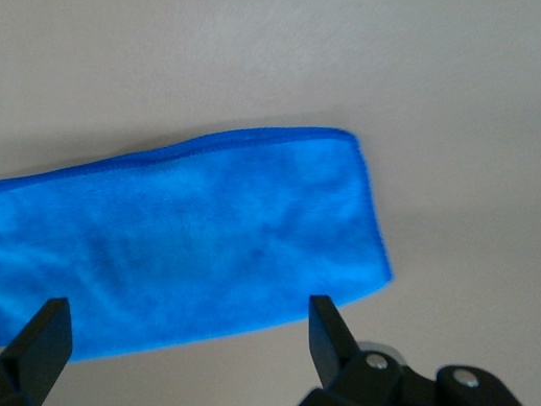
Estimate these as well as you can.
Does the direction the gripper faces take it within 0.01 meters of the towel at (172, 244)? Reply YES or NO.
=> NO
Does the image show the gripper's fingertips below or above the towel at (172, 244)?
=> The gripper's fingertips appear below the towel at (172, 244) in the image.
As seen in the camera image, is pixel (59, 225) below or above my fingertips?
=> Pixel (59, 225) appears above the fingertips in the camera image.
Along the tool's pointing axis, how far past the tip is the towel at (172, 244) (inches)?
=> Looks like 4.6 inches.
